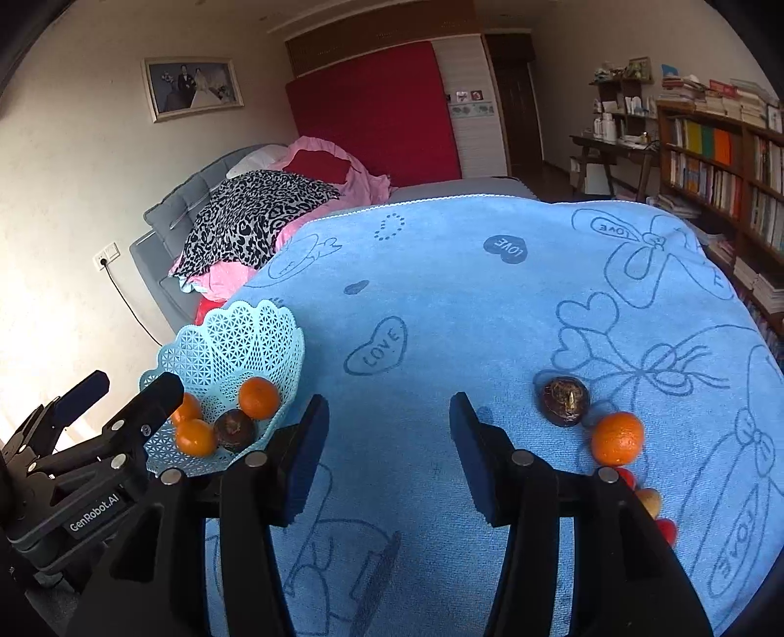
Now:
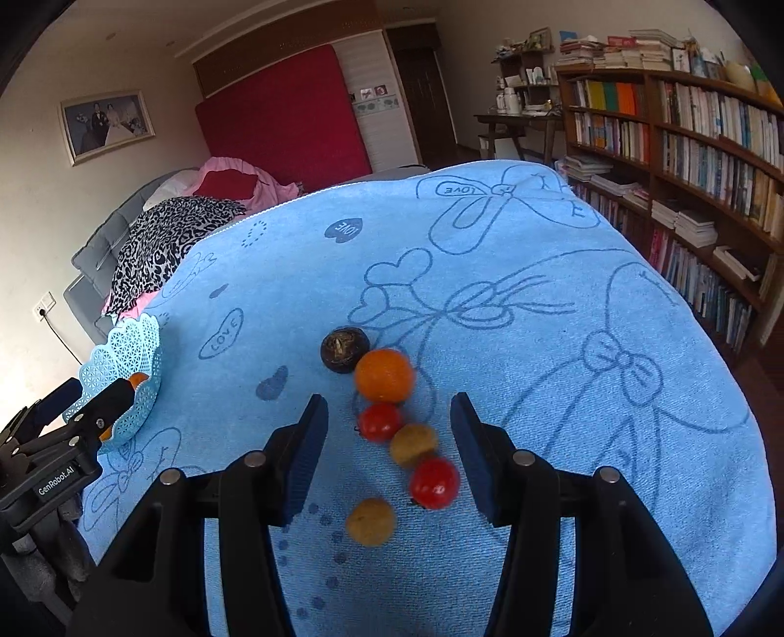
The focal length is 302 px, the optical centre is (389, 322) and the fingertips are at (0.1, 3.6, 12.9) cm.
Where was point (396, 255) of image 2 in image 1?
[583, 295]
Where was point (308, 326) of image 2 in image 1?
[503, 360]
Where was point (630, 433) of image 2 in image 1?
[755, 497]
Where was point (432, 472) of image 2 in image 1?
[664, 531]
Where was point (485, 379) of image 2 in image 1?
[680, 445]
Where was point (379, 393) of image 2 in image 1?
[619, 456]
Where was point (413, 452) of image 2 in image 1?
[654, 514]
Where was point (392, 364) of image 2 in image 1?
[634, 428]
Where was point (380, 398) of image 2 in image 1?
[616, 460]
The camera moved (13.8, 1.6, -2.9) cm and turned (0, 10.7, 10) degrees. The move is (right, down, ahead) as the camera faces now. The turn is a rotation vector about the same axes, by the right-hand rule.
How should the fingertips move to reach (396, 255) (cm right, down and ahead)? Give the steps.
Same point in image 1: (583, 295)
Lens distortion: too large to triangulate
Depth by eye ≈ 34.3 cm
Right of the camera ≈ 0.8 cm
Down from the camera ≈ -7.8 cm
Offset = (right, down, depth) - fingertips = (0.8, -7.8, 34.3) - (0.1, 3.6, 12.9) = (0.7, -11.4, 21.4) cm
Between the fingers? no
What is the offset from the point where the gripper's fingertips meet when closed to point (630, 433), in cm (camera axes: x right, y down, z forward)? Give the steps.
Same point in image 1: (755, 497)
Lens distortion: too large to triangulate
Depth by eye ≈ 13.2 cm
Right of the camera ≈ 14.9 cm
Down from the camera ≈ 6.8 cm
Offset = (right, down, depth) - fingertips = (14.9, 6.8, 13.2) - (0.1, 3.6, 12.9) = (14.8, 3.2, 0.3) cm
Between the fingers? no
